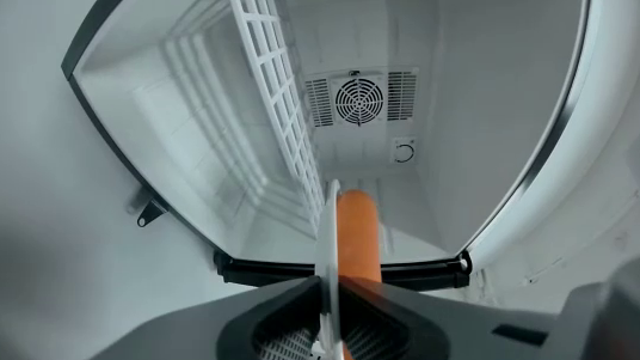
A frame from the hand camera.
Prompt: The round fan grille width in centimeters? Just the number.
Response: 8.8

